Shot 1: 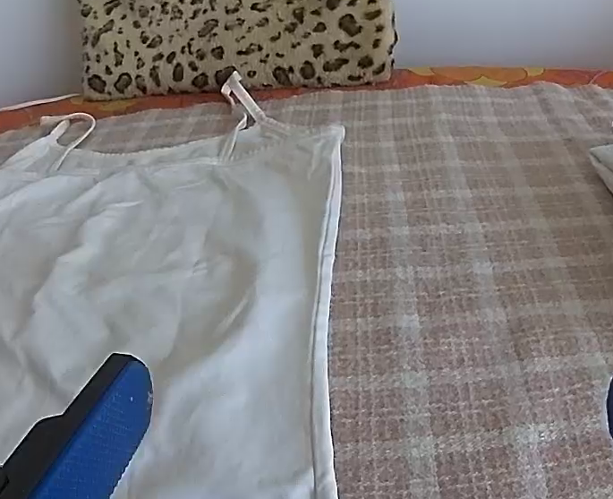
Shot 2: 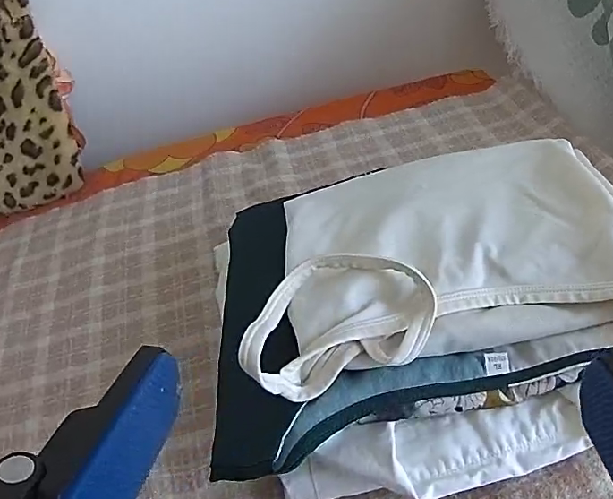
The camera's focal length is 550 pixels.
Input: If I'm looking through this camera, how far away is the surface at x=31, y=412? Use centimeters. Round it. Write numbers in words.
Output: thirty-six centimetres
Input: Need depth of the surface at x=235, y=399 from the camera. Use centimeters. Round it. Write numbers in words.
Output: thirty centimetres
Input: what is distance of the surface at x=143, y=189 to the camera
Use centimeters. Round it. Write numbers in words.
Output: fifty-four centimetres
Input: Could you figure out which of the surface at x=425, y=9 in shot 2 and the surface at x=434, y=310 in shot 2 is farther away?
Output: the surface at x=425, y=9 in shot 2
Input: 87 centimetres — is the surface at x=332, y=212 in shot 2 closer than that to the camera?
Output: yes
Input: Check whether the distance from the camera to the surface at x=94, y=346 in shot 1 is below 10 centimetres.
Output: no
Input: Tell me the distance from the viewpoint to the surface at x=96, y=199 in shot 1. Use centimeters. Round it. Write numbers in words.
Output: forty-two centimetres
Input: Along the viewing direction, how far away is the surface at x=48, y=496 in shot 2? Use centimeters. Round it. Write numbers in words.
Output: seven centimetres
